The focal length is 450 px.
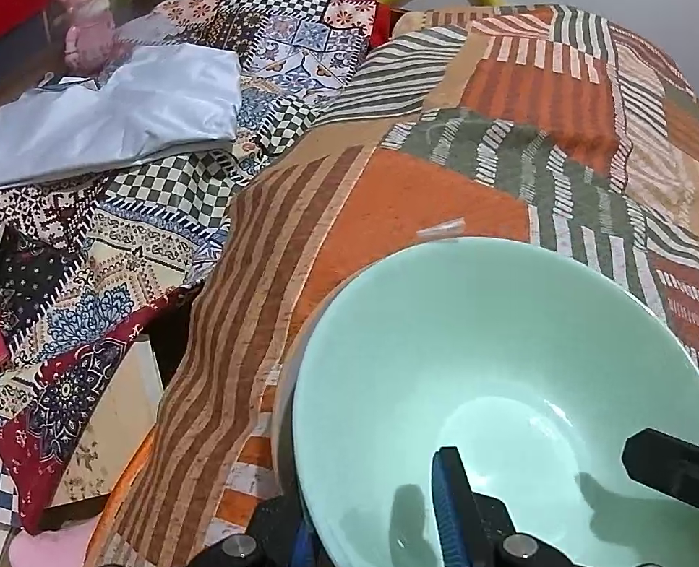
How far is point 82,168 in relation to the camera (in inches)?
17.95

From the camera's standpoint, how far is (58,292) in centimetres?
41.9

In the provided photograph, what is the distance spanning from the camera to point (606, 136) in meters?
0.387

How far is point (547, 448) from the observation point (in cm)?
14.6

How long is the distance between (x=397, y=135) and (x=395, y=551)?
0.289 meters

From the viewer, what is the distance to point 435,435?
0.470 feet

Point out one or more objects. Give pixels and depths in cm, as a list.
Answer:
- grey cloth [115,115]: 49.9 cm
- mint green bowl [498,390]: 15.6 cm
- pink figurine [89,25]: 62.2 cm
- bed [491,123]: 35.1 cm

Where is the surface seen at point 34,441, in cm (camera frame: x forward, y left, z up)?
(27.2, 25.5, -11.3)

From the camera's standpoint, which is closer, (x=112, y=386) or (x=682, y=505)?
(x=682, y=505)

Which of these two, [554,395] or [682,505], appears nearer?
[682,505]

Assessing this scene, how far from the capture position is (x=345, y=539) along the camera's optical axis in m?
0.082

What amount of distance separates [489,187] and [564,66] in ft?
1.089

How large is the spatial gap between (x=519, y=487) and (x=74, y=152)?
0.567 metres

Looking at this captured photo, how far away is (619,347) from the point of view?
14.5 centimetres

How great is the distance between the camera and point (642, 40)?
1.945ft

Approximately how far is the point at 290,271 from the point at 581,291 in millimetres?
139

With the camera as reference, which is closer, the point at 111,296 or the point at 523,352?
the point at 523,352

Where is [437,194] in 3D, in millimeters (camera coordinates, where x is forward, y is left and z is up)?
(282, -56, 59)
